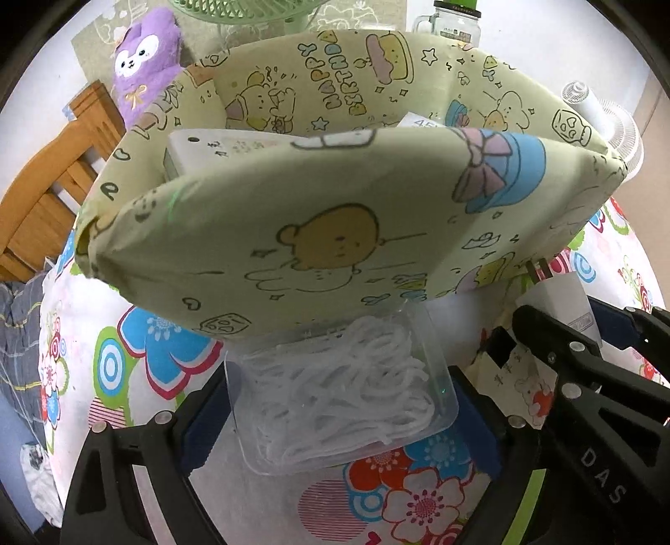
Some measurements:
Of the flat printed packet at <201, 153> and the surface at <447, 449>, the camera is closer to the flat printed packet at <201, 153>.
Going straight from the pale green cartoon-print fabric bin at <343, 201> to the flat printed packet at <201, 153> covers 5.3 cm.
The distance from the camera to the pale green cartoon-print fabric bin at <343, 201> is 4.2 cm.
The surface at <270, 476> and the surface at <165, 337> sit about 9.8 cm from each other.
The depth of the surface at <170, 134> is 6.0 cm.
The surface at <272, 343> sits 10.9 cm from the camera.
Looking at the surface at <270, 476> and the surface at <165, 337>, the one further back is the surface at <165, 337>.
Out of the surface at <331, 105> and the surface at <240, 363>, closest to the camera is the surface at <240, 363>.
